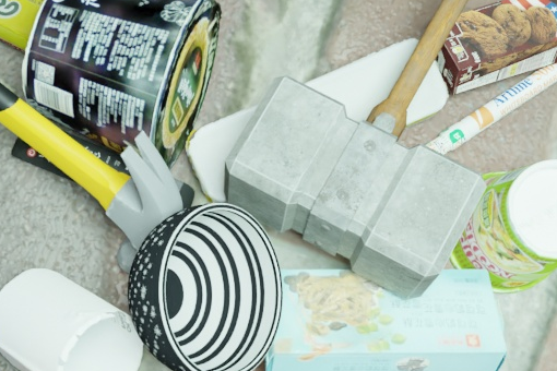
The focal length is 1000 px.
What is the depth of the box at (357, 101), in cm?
78.2
